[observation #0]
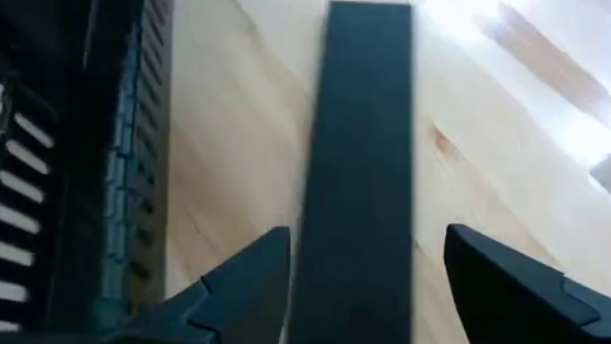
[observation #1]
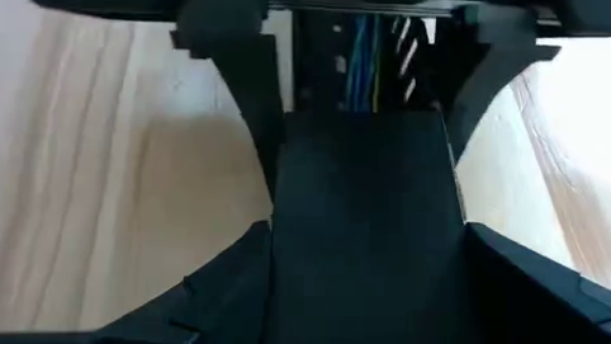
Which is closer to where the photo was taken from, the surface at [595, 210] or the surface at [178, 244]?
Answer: Should be the surface at [178, 244].
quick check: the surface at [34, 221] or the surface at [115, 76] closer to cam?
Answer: It's the surface at [34, 221].
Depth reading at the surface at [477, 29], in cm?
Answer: The surface at [477, 29] sits about 12.8 cm away.
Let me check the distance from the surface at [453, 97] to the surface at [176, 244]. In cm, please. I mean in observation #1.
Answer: It's about 11.2 cm.
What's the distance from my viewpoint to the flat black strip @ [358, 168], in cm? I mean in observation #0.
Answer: It's about 19.6 cm away.
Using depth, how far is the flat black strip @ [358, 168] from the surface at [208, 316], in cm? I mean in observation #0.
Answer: Roughly 14.1 cm.
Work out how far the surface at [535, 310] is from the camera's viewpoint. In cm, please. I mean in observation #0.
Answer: Approximately 6.3 cm.
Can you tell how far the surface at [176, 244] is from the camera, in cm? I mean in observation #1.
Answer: Its depth is about 15.5 cm.
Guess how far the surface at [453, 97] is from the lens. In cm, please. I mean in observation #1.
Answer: Looks like 13.9 cm.
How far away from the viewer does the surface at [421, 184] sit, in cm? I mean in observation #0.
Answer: Somewhere near 19.1 cm.
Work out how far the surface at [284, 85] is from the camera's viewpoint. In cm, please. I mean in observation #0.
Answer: Approximately 22.2 cm.
